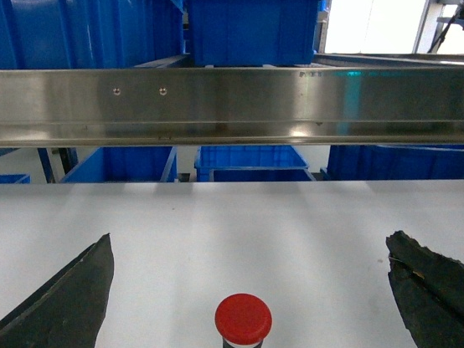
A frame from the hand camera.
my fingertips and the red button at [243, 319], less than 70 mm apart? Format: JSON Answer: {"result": false}
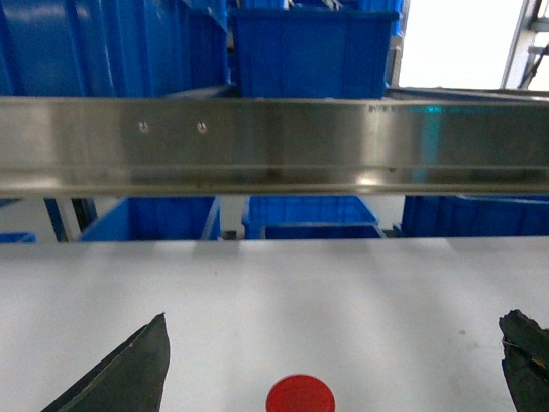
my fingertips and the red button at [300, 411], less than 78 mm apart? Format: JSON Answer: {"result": false}
